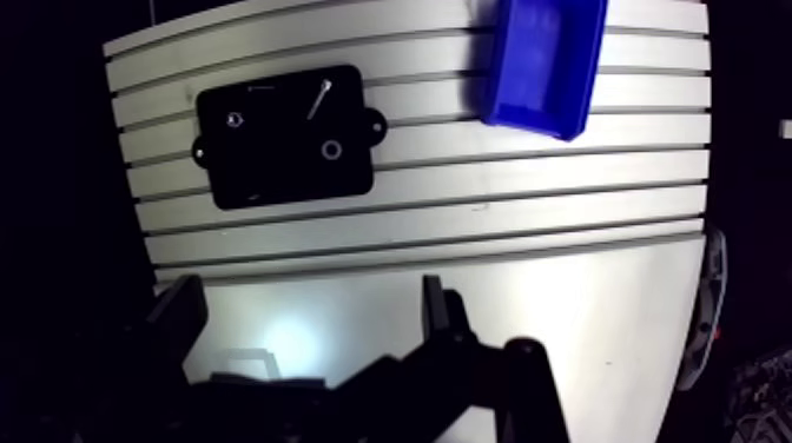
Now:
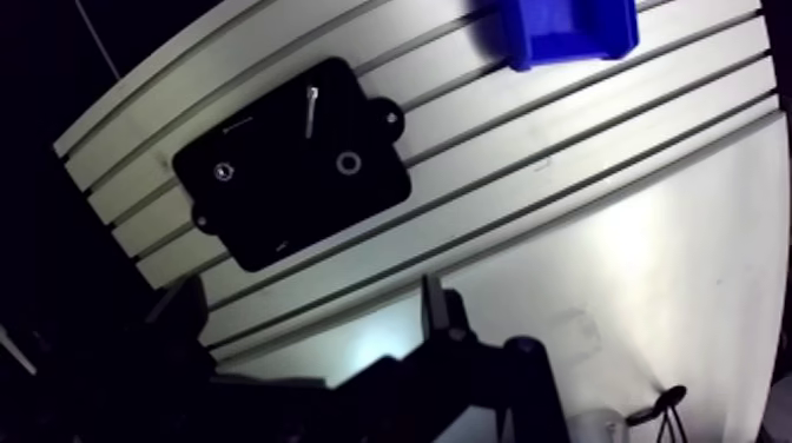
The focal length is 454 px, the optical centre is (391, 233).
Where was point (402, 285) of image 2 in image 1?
[333, 267]
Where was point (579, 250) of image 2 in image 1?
[489, 289]
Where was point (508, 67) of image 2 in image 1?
[479, 121]
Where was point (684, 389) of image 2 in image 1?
out of view
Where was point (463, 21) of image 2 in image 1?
[458, 75]
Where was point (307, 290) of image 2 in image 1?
[257, 243]
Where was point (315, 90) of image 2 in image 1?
[329, 84]
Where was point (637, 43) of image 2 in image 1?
[582, 130]
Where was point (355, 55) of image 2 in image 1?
[368, 70]
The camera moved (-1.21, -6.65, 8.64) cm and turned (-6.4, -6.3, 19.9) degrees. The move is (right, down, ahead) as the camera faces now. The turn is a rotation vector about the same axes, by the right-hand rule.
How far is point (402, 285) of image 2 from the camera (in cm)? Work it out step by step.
Match in image 1: (333, 267)
Lens distortion: small
Corrected for the turn = (333, 267) rotated by (6.4, 6.3, -19.9) degrees = (389, 226)
Shift in y = 226 - 285 = -59 px
Pixels from centre = 226 - 233 = -7 px
Depth = (focal length · move down - pixels from centre · move ahead) / shift = (454 · (-6.65) - (-7) · 8.64) / (-59) = (-3019.1 - (-60.48)) / (-59) = -2958.62 / (-59) = 50.1 cm
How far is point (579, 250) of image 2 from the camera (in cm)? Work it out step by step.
Match in image 1: (489, 289)
Lens distortion: too large to triangulate
Estimated depth ≈ 46.4 cm
